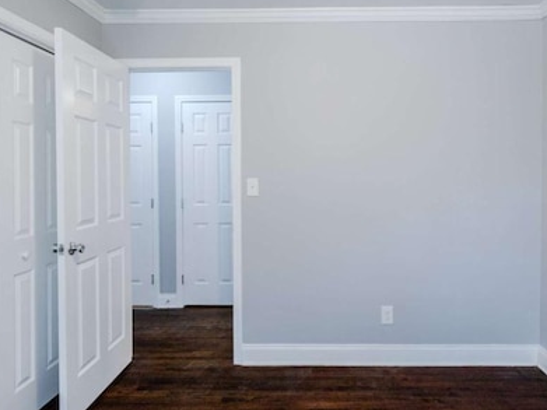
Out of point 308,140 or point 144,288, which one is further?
point 144,288

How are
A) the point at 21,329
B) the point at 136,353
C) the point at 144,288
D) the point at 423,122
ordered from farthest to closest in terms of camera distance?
the point at 144,288 > the point at 136,353 > the point at 423,122 > the point at 21,329

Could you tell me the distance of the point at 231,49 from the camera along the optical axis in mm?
2740

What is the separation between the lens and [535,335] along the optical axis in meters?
2.63

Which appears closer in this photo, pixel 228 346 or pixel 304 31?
pixel 304 31

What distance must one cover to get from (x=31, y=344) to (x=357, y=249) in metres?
1.92

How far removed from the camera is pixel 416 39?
257cm

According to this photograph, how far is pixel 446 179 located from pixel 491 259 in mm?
620

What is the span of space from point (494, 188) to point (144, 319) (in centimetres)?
320

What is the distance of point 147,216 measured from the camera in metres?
4.21

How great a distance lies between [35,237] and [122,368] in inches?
43.6

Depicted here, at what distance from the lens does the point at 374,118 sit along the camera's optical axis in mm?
2652

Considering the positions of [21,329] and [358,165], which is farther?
[358,165]

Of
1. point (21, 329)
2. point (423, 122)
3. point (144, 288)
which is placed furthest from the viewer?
point (144, 288)

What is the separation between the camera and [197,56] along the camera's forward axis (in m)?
2.76

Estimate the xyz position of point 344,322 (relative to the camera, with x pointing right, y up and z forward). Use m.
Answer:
(0.50, -0.80, 2.78)

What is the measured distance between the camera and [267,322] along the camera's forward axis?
2846 millimetres

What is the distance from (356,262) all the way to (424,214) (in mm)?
569

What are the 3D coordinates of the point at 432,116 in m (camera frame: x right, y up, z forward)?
(1.09, 0.60, 2.60)

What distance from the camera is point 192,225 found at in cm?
415

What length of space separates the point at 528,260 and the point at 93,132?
2.86 metres

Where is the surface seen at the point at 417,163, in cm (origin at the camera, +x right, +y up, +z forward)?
(99, 29, 263)

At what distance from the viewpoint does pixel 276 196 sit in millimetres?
2780
